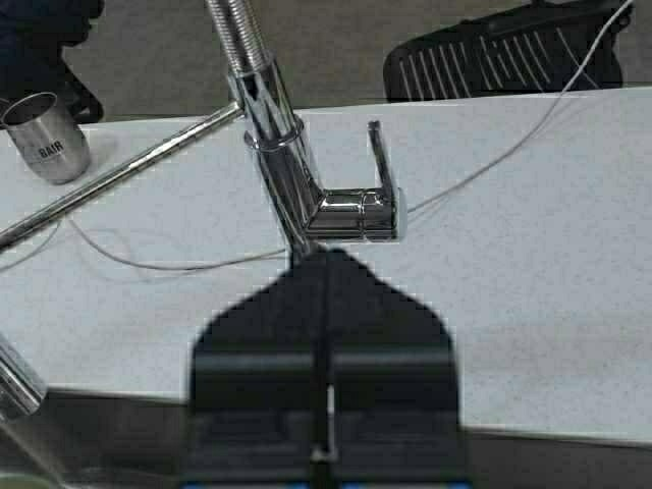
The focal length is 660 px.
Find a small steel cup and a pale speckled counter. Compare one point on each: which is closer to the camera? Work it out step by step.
Small steel cup: pixel (46, 138), depth ≈ 83.0 cm
Pale speckled counter: pixel (529, 266), depth ≈ 60.5 cm
Depths: 60.5 < 83.0
Closer to the camera: pale speckled counter
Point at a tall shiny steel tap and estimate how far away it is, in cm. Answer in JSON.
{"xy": [296, 183], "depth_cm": 42.3}
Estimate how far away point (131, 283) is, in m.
0.691
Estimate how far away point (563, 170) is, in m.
0.687
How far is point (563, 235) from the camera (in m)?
0.623
